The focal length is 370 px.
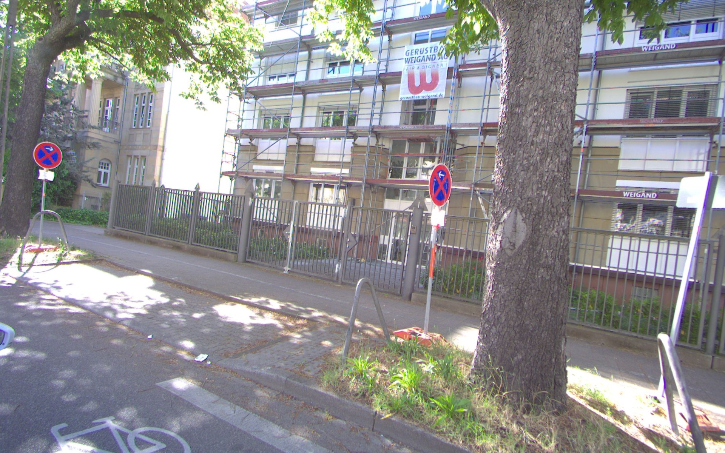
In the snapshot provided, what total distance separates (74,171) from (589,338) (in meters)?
26.7

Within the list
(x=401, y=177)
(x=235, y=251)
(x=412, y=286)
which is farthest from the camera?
(x=401, y=177)

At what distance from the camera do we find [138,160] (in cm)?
2495

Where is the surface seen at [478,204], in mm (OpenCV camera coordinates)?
(4167, -1121, 13580)

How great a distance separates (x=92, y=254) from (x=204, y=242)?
3448 millimetres

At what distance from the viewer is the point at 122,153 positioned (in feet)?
83.6

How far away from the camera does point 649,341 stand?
23.3 feet

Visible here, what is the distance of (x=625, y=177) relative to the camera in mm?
11414

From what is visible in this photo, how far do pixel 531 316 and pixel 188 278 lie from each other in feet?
23.5

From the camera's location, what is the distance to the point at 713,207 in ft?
12.7

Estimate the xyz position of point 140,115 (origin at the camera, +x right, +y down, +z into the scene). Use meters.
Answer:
(-14.93, -7.79, 24.86)

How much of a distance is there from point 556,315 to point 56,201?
28.7 m

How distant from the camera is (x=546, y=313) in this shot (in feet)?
10.4

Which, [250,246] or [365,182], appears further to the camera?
[365,182]

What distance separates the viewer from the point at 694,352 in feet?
19.8

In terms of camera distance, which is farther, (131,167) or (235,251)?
(131,167)

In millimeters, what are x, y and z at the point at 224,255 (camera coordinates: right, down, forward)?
(-4258, 541, 11375)

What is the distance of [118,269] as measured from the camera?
8590 millimetres

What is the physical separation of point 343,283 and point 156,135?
66.6ft

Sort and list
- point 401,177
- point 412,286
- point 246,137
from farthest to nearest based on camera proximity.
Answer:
point 246,137 → point 401,177 → point 412,286

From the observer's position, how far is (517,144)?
3.25m

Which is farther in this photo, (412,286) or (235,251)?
(235,251)

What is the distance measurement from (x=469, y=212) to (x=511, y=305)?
35.8ft
